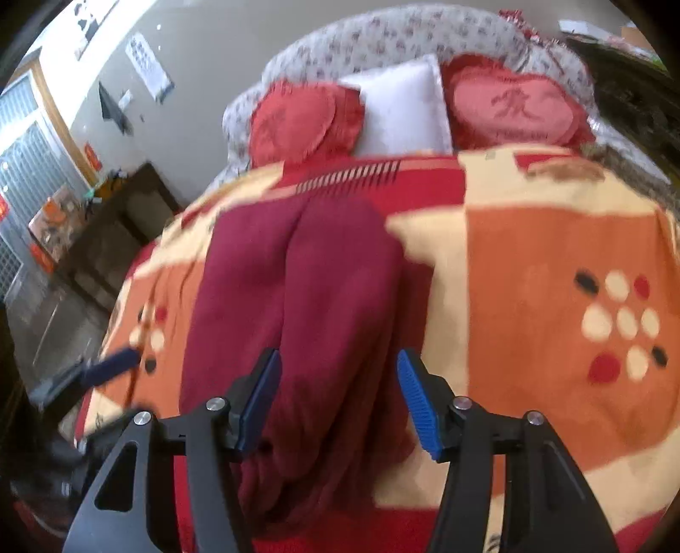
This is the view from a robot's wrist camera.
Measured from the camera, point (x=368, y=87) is 526 mm away.
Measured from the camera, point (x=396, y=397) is 155 mm away.
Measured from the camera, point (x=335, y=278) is 156 mm away.
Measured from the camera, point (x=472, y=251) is 196 mm away.
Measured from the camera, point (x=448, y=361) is 171 mm away.
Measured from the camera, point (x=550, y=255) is 173 mm away.
